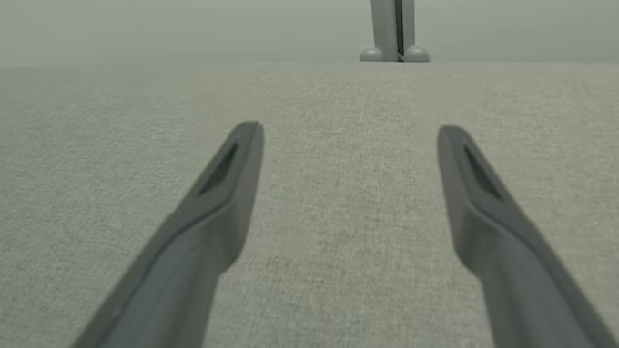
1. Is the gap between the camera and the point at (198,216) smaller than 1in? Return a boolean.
false
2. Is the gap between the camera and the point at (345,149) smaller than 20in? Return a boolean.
true
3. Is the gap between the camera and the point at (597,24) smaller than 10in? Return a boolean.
false
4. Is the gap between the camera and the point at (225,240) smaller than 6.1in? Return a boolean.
true
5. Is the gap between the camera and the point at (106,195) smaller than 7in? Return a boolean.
false
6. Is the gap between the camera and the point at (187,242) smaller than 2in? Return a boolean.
false
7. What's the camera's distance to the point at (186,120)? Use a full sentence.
The point at (186,120) has a depth from the camera of 13.7in.
